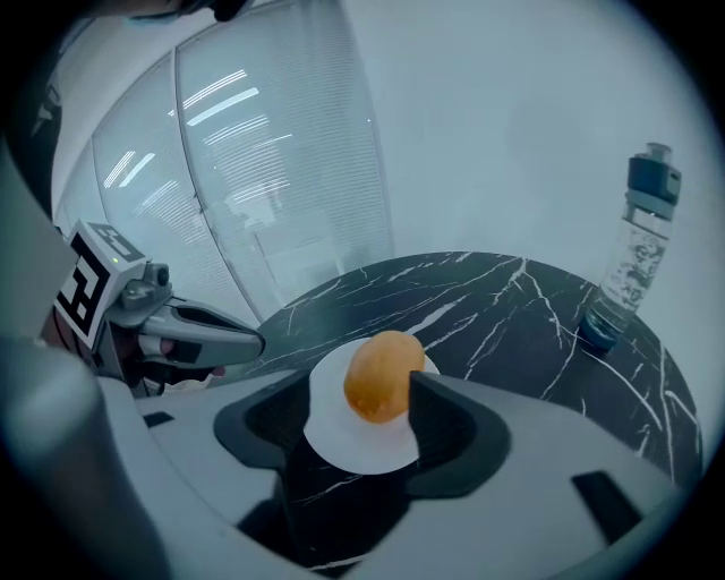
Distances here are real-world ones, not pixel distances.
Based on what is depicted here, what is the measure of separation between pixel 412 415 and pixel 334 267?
0.824m

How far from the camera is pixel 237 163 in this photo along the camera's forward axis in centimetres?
70.2

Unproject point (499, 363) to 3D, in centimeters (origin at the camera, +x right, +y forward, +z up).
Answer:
(16.2, 16.1, -8.9)

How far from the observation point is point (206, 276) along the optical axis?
94.7 cm

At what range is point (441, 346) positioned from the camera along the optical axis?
204mm

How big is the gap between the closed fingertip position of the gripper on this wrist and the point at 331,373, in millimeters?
109

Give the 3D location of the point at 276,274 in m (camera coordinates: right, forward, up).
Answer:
(-0.414, 0.781, 0.066)

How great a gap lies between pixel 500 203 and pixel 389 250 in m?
0.735

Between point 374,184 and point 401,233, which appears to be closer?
point 374,184

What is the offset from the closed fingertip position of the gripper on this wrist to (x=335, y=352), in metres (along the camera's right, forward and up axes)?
(-0.028, 0.111, -0.033)

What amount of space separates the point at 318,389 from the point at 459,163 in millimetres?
860

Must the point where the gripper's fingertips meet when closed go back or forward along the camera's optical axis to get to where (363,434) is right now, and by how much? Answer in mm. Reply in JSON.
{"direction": "forward", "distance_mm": 29}

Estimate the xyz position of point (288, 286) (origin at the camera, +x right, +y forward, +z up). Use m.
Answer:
(-0.373, 0.825, 0.011)

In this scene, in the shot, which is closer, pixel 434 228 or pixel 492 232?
pixel 492 232

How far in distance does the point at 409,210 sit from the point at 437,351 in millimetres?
946

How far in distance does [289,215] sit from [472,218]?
93.5 centimetres

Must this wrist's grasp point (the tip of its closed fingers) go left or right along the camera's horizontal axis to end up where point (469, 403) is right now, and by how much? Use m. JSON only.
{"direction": "right", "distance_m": 0.047}

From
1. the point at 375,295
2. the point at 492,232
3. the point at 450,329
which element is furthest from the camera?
the point at 492,232

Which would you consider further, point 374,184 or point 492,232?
point 374,184

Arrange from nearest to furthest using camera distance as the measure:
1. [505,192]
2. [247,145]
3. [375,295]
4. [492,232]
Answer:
1. [375,295]
2. [505,192]
3. [492,232]
4. [247,145]

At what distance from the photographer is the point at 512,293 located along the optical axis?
248 mm

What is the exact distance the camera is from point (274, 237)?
2.310 ft

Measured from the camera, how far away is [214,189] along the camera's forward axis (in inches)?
28.95

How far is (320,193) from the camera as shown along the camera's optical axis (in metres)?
0.877

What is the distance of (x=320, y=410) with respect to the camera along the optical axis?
0.159 meters

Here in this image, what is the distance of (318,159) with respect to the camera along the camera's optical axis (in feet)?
2.574

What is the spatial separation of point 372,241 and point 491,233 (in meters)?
0.692
